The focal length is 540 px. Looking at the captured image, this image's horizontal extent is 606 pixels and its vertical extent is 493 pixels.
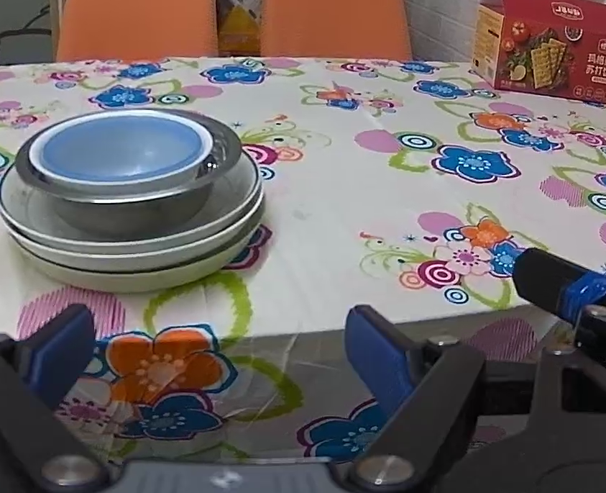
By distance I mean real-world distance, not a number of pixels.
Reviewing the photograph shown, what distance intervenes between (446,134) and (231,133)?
0.970 ft

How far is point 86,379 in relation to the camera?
0.273 meters

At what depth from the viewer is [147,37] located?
1076mm

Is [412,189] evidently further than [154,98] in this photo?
No

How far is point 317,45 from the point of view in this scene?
46.71 inches

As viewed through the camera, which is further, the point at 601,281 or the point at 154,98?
the point at 154,98

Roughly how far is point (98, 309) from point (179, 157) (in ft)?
0.366

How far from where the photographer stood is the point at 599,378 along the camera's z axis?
0.269 feet

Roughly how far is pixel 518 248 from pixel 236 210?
0.210 meters

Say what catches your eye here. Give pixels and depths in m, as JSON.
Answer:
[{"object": "floral tablecloth", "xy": [358, 165], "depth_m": 0.468}, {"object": "blue bowl", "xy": [122, 150], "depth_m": 0.348}, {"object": "steel bowl", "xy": [136, 202], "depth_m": 0.271}]

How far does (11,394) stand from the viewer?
0.238 ft

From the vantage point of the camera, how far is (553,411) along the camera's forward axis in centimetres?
7.4

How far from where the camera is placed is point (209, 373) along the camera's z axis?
0.284 metres

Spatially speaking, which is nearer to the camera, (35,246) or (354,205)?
(35,246)

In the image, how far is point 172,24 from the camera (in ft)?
3.522

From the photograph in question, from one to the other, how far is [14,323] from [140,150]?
148mm

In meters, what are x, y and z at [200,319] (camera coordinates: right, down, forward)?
(-0.055, 0.040, 0.287)

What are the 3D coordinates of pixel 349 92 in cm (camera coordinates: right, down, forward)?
(6.0, -19.1, 65.1)
